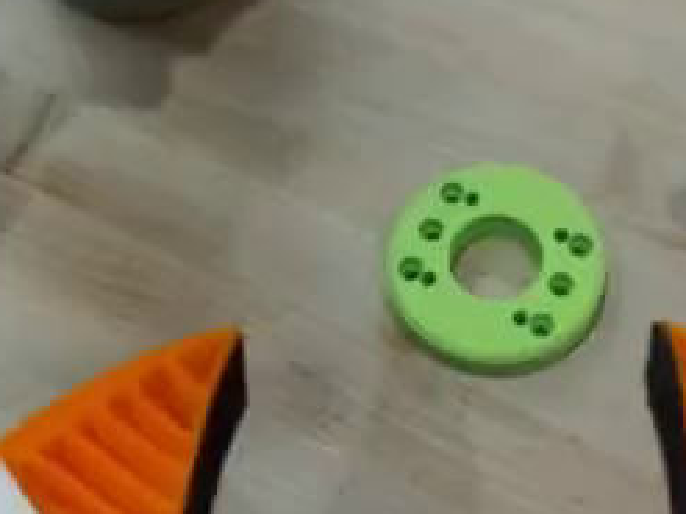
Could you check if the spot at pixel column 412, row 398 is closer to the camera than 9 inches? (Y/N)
N.
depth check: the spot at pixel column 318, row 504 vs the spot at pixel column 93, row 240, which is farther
The spot at pixel column 93, row 240.
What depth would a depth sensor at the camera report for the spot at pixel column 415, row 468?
Roughly 15.6 inches.
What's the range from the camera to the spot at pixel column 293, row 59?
Roughly 19.1 inches.
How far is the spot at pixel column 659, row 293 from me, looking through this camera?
Roughly 16.3 inches.
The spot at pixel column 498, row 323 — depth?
Roughly 15.5 inches.
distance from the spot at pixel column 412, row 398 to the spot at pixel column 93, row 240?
Roughly 6.2 inches.
